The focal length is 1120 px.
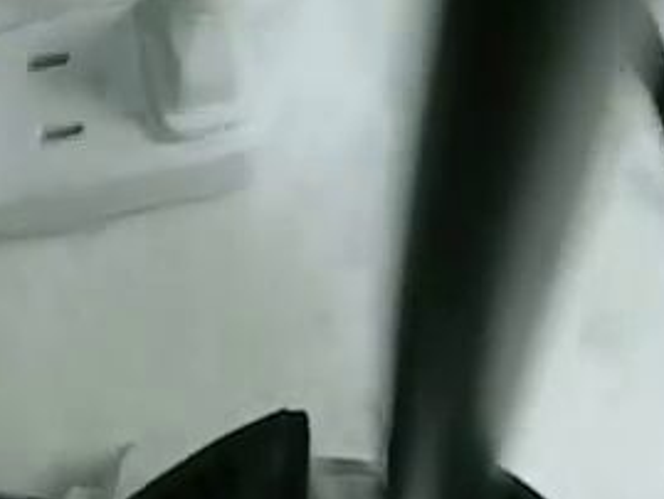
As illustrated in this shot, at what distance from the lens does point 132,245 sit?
0.200 m

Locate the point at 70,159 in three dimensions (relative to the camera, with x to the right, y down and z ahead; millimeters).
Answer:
(-44, -15, 191)

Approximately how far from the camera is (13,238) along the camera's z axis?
0.199 metres

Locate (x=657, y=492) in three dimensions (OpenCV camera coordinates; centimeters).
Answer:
(5.5, 4.1, 18.6)

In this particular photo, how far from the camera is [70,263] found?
199 mm

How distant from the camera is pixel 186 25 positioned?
191mm

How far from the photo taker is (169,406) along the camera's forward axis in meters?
0.191

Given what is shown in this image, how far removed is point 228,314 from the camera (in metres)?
0.196

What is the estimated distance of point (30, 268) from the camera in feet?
0.652

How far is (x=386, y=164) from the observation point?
8.00 inches

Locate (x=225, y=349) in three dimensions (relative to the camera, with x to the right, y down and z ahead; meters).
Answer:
(-0.018, 0.017, 0.194)

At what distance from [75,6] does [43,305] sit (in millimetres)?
59

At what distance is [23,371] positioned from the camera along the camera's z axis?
0.193 m
